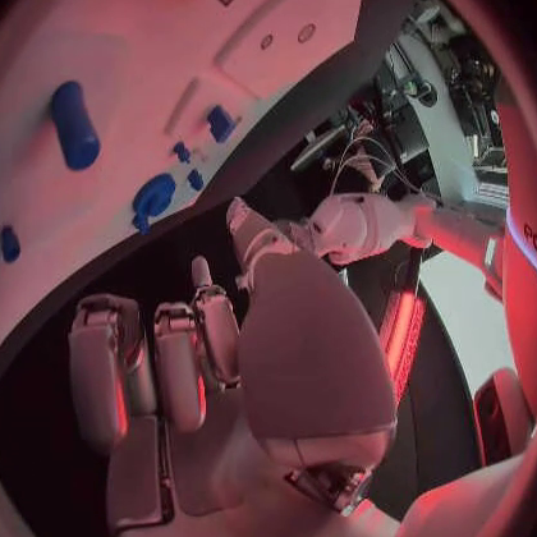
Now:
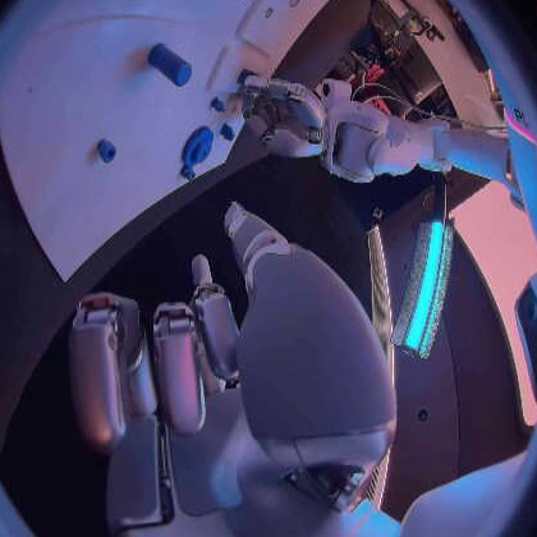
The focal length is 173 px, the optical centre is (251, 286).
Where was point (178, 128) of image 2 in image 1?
[125, 178]
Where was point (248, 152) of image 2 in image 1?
[222, 194]
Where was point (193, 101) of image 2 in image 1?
[146, 147]
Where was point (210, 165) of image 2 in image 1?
[173, 209]
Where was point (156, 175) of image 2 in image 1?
[99, 229]
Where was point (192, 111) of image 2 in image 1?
[144, 158]
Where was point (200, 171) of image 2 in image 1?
[159, 216]
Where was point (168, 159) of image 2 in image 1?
[113, 211]
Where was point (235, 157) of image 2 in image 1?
[206, 200]
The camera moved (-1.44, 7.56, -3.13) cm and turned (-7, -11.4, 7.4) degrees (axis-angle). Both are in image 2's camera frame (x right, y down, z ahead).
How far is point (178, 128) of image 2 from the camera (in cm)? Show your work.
In image 1: (125, 178)
Lens distortion: too large to triangulate
Estimated depth: about 17.5 cm
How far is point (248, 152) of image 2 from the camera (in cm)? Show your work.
In image 1: (222, 194)
Lens distortion: too large to triangulate
Estimated depth: about 49.1 cm
